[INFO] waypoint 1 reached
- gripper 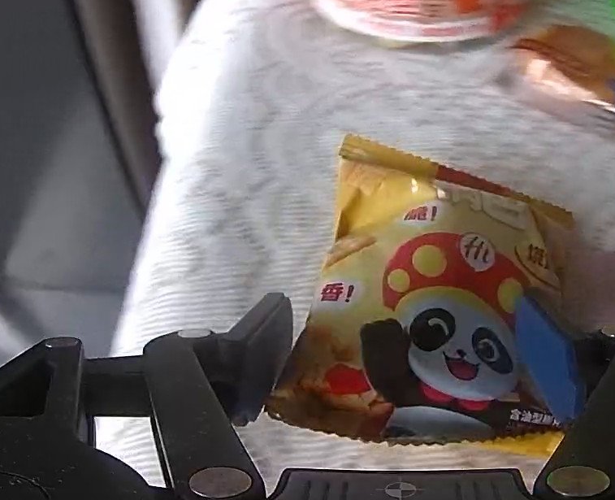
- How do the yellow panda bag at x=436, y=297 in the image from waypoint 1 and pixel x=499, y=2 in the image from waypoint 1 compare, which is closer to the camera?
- The yellow panda bag at x=436, y=297 in the image from waypoint 1 is closer to the camera.
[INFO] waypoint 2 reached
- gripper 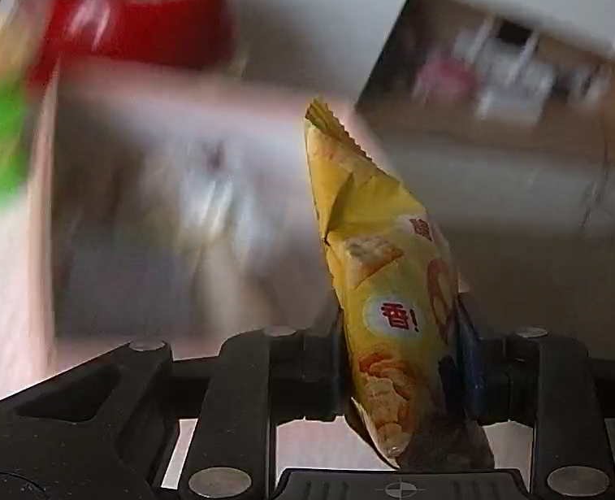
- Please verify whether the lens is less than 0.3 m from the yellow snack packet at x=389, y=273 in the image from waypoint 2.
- Yes
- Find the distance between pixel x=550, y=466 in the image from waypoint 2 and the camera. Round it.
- About 0.07 m from the camera.
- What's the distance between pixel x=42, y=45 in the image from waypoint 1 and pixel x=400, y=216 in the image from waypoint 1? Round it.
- Best guess: 0.49 m.
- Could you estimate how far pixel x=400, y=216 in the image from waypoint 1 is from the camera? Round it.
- Around 0.17 m.
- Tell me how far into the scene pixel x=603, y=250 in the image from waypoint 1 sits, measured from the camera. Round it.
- Maybe 0.19 m.
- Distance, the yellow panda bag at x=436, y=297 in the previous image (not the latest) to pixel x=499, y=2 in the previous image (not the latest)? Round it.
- That's roughly 0.18 m.
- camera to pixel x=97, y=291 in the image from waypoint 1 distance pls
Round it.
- Its depth is about 0.85 m.
